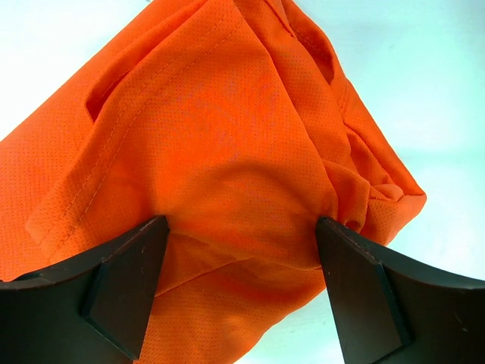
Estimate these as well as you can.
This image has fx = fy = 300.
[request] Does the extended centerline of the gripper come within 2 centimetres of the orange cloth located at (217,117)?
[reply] no
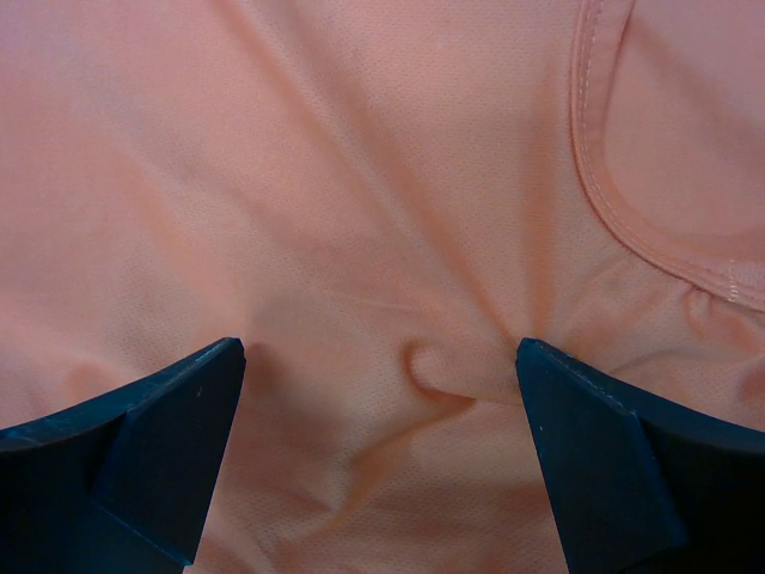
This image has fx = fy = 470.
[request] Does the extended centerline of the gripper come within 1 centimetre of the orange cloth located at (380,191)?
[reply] no
